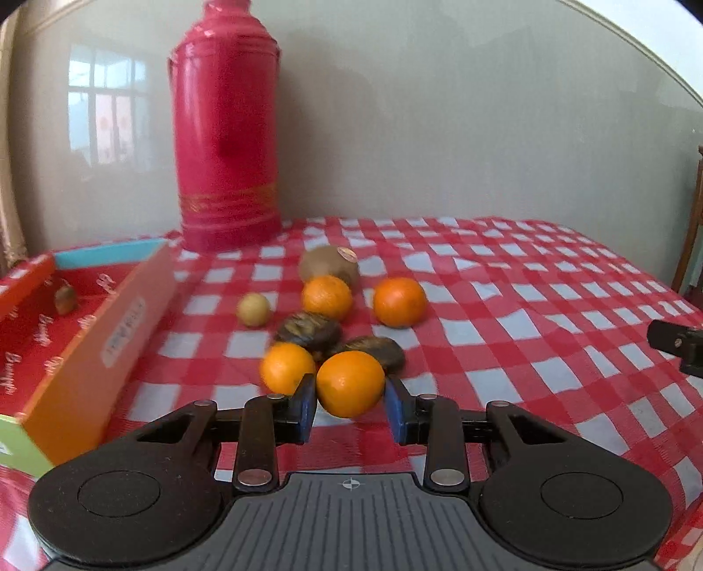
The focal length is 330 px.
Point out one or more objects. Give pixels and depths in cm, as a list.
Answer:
- small yellowish fruit (254, 308): 24.2 cm
- tall red thermos (225, 127): 30.6 cm
- kiwi (328, 263): 27.8 cm
- shallow colourful box (101, 334): 15.7 cm

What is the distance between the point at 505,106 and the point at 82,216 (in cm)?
82.4

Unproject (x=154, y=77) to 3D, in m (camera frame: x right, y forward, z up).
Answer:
(-0.332, 0.376, 0.380)

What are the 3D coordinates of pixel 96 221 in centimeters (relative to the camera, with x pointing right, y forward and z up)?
(-49.2, 47.3, 15.9)

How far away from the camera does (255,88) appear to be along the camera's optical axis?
317 millimetres

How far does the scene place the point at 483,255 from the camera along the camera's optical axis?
39.6 cm

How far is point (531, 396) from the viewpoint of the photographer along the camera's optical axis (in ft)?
0.605

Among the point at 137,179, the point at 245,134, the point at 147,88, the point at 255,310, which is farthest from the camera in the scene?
the point at 137,179

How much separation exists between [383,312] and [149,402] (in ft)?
0.577

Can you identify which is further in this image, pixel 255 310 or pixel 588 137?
pixel 588 137

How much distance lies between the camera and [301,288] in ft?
1.019

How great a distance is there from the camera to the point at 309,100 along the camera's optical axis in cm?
44.4

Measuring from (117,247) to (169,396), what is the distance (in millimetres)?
189

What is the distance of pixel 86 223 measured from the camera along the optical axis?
1.541 ft

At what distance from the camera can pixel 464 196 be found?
0.546 meters

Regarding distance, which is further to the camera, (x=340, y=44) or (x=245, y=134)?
(x=340, y=44)

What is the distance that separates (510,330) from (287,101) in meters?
0.454

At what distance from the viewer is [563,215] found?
1.907ft
